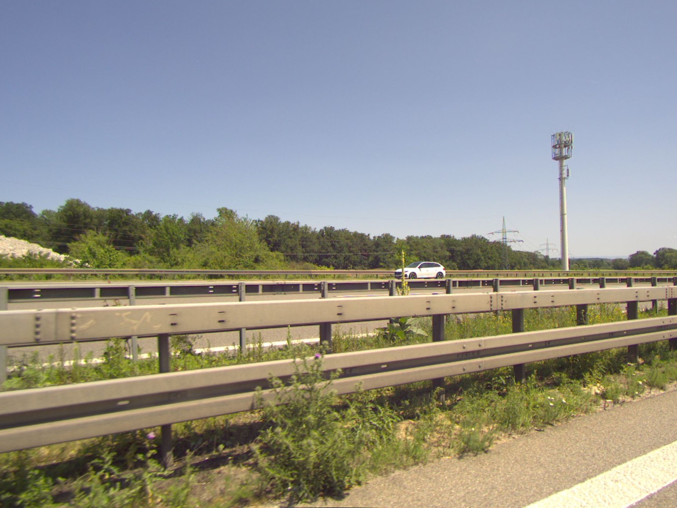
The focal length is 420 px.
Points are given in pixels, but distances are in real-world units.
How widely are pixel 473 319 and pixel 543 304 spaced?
259cm

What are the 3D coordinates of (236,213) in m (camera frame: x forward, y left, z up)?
(57.06, 14.03, 5.35)

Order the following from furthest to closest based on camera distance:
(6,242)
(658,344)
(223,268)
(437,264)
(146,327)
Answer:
(6,242), (437,264), (223,268), (658,344), (146,327)

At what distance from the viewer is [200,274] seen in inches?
1290

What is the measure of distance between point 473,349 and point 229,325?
7.81 feet

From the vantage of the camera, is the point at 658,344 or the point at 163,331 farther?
the point at 658,344

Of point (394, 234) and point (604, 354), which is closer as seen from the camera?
point (604, 354)

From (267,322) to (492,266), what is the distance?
133 ft

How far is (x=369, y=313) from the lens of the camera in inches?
144

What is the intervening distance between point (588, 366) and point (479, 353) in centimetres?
210

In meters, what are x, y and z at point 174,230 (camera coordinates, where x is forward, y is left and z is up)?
(62.96, 24.93, 3.50)

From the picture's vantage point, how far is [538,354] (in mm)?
4597

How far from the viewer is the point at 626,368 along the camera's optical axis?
543cm

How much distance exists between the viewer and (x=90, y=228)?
72.3 meters

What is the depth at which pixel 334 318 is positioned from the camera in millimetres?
3472

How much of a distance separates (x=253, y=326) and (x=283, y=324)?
11.0 inches

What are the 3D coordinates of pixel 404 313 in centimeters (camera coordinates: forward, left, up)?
(390, -62, -53)

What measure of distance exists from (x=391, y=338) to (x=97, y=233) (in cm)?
7897

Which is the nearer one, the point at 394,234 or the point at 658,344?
the point at 658,344

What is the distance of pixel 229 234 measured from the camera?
5377cm

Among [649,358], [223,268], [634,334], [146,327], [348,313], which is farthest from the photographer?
[223,268]

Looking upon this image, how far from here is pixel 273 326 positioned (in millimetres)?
3238

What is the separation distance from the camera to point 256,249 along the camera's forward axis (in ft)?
183
